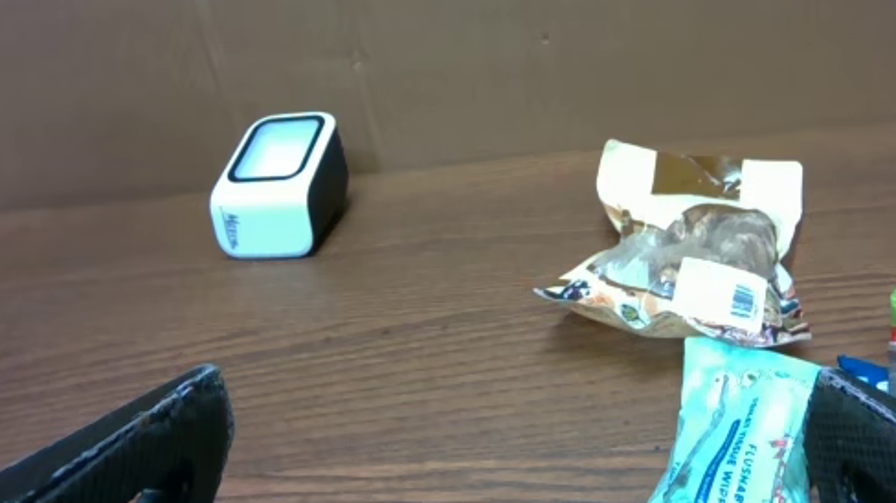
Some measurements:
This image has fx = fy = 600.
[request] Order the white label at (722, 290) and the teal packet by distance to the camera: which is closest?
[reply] the teal packet
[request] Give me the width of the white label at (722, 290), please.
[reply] 4.8 cm
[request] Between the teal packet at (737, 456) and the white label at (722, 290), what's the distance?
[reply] 11.5 cm
